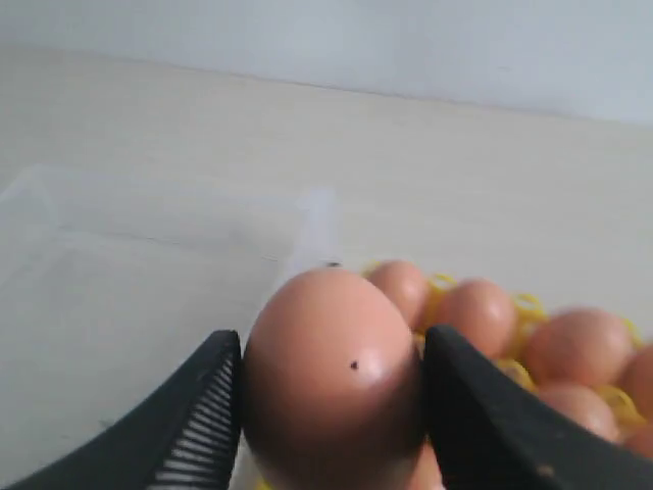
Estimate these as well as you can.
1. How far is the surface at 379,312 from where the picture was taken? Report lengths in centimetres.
Around 10.5 centimetres
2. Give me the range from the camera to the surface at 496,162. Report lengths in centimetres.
Around 44.0 centimetres
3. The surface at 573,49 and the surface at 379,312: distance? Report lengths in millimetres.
Around 411 millimetres
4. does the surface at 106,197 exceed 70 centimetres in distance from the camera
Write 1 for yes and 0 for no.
0
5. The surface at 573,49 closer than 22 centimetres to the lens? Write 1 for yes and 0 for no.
0
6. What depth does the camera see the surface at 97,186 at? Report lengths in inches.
Around 14.6 inches
